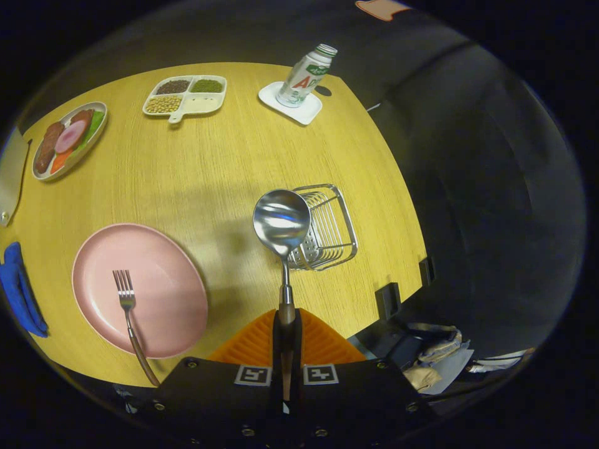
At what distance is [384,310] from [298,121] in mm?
477

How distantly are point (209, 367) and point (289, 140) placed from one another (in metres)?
0.404

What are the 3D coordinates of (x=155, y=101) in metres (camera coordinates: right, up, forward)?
(-0.274, 0.283, 0.248)

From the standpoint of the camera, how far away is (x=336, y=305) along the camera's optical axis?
0.324 m

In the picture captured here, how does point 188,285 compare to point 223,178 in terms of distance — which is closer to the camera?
point 188,285

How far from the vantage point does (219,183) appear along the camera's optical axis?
0.291 m

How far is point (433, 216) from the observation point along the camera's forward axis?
0.675 m

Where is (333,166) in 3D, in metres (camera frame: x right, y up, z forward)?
(0.070, 0.136, 0.397)

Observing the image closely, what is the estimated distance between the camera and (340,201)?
0.828ft

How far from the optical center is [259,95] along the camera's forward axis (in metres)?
0.360

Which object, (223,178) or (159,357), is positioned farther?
(223,178)

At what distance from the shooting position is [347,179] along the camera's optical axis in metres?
0.405

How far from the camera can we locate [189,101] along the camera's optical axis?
0.939 feet

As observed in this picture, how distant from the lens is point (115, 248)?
19.0 centimetres

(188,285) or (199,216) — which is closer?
(188,285)

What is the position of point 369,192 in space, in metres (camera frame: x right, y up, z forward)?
(0.153, 0.081, 0.423)

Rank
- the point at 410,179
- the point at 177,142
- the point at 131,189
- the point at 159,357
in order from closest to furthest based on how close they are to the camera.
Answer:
the point at 159,357 → the point at 131,189 → the point at 177,142 → the point at 410,179

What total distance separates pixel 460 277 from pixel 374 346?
108.2 centimetres

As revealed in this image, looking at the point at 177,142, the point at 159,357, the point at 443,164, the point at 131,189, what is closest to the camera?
the point at 159,357

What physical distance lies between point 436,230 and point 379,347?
4.171 feet

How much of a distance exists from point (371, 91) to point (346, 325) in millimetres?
923

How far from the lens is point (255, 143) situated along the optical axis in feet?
1.100

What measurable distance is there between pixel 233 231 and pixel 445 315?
3.561 feet
